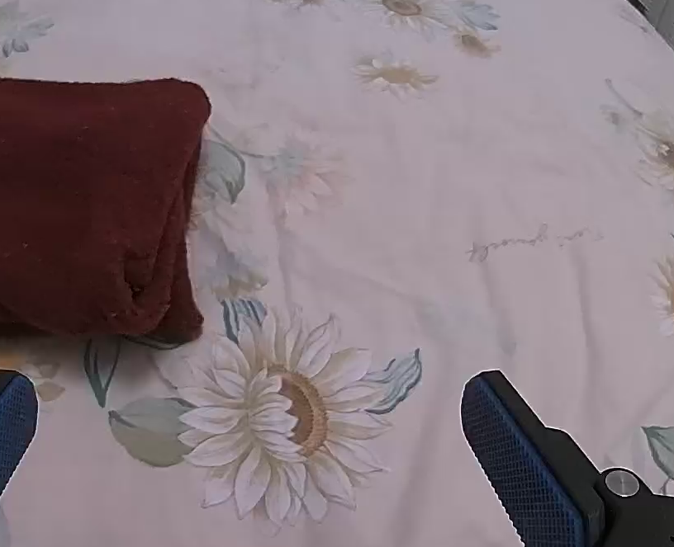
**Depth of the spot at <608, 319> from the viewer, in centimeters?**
Around 35.8 cm.

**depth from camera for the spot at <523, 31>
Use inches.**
Looks like 22.0 in.

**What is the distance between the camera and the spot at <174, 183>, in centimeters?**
The spot at <174, 183> sits about 30.2 cm away.

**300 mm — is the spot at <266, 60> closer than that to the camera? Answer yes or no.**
No

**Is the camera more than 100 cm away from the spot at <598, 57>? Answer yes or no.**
No

